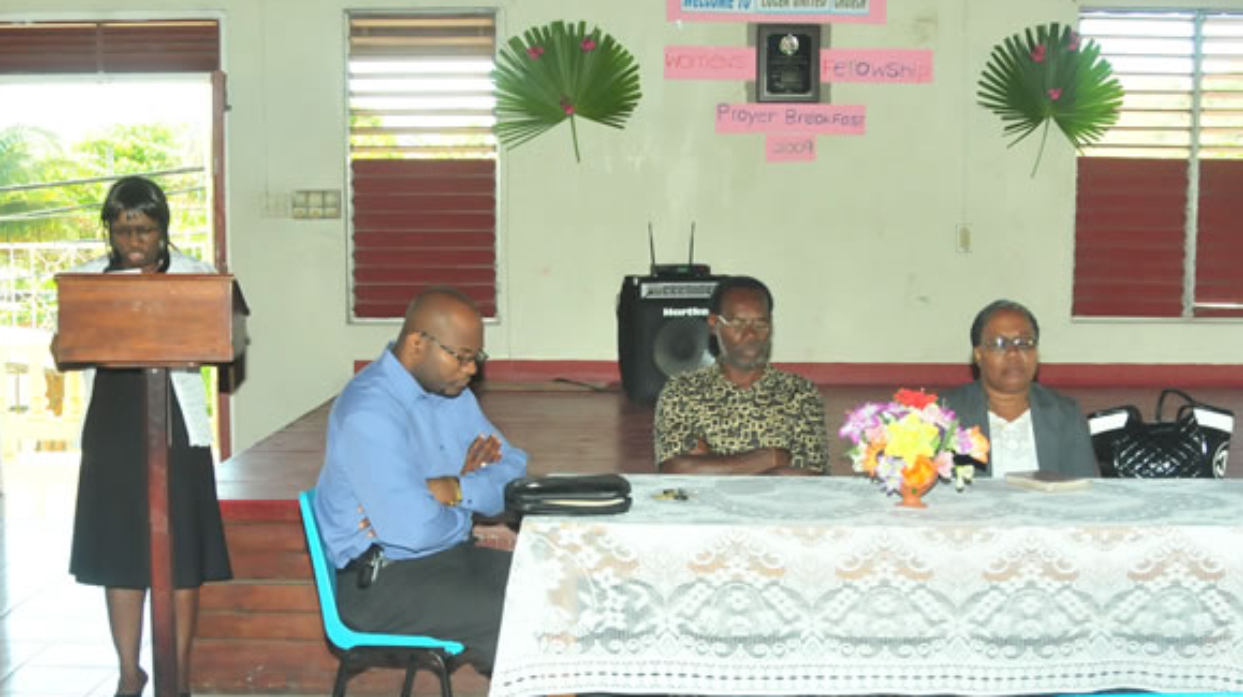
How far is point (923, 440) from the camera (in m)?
3.79
